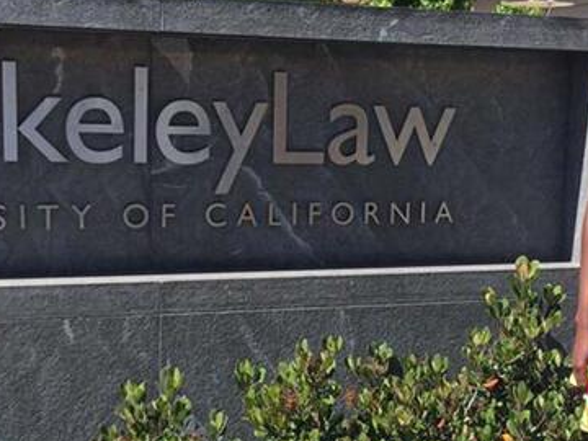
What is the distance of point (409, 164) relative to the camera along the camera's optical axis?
14.4ft

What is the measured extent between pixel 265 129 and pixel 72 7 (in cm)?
84

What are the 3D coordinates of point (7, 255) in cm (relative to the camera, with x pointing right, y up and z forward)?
(-103, -13, 402)

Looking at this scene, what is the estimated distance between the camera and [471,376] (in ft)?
11.5

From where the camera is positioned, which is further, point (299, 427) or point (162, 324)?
point (162, 324)

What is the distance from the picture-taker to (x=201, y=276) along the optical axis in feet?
13.5

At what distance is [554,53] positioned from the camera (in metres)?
4.51

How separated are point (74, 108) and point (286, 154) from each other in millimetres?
812

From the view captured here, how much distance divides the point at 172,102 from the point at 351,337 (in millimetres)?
1151

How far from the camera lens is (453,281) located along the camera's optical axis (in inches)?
172

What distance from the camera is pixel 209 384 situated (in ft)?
13.7

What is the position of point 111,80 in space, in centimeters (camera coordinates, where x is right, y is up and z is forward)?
(-66, 51, 403)

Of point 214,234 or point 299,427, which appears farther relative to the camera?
point 214,234

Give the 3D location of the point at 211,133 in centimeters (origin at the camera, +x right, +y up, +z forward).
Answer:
(-31, 33, 414)

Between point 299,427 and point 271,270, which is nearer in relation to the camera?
point 299,427

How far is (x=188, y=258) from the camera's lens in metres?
4.20

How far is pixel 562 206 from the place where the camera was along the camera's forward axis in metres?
4.64

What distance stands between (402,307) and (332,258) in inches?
13.6

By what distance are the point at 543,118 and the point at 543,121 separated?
1 cm

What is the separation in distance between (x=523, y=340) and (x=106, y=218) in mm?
1603

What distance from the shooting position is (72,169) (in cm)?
403
